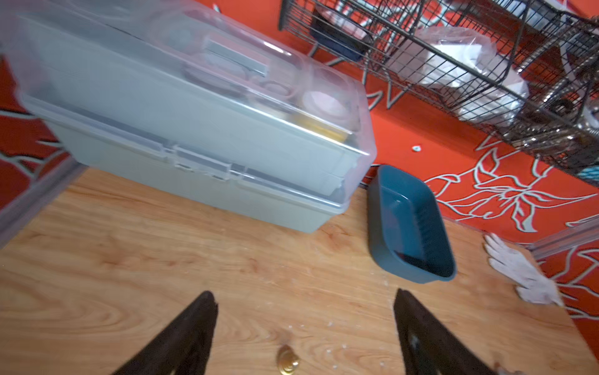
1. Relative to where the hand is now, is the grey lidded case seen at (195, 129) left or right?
left
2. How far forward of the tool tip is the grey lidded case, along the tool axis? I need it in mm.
approximately 175 mm
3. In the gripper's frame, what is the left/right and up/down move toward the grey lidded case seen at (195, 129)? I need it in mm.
left: 122 mm; up: 30 mm
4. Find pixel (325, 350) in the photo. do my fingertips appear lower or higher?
higher
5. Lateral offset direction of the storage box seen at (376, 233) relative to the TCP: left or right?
right
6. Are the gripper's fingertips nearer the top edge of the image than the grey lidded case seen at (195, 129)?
no
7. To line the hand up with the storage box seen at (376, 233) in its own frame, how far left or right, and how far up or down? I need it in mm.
right: 144 mm; down: 181 mm
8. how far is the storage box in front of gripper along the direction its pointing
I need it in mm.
approximately 261 mm
